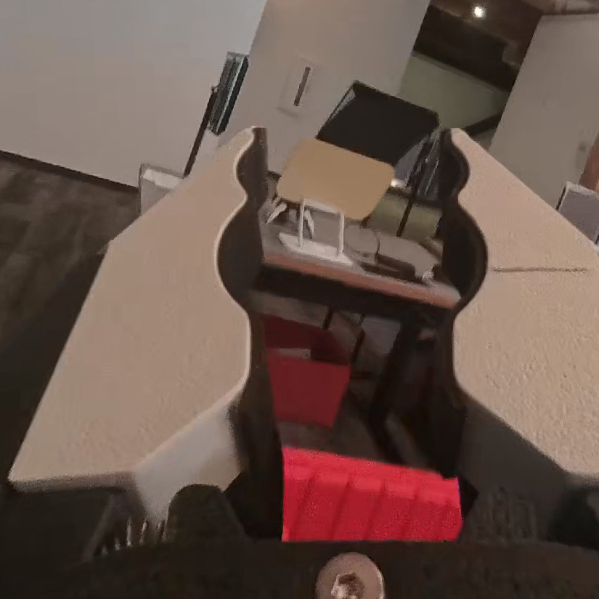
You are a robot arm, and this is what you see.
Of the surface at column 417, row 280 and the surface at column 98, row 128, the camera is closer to the surface at column 417, row 280.
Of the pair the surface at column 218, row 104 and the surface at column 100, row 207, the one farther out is the surface at column 100, row 207.
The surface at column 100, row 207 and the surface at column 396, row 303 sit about 2.68 metres from each other.
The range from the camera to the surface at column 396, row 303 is 1.90 metres.
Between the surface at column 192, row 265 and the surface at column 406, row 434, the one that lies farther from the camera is the surface at column 406, row 434.
